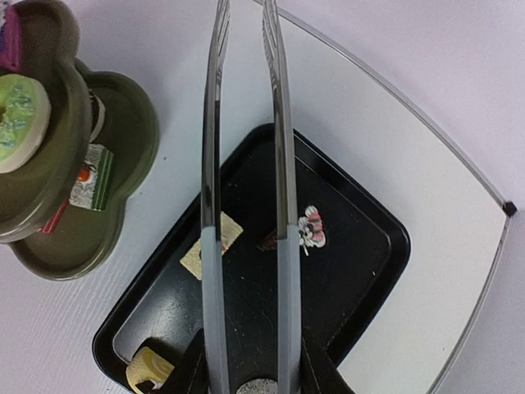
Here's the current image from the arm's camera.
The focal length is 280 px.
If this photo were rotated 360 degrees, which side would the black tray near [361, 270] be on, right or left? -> right
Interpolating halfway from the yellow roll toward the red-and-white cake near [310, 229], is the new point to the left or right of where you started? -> right
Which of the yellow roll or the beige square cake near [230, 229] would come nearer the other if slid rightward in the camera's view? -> the yellow roll
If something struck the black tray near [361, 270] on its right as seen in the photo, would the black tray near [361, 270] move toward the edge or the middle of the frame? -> the middle
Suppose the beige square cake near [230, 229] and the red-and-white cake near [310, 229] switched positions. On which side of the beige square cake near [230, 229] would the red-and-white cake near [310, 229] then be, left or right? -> left
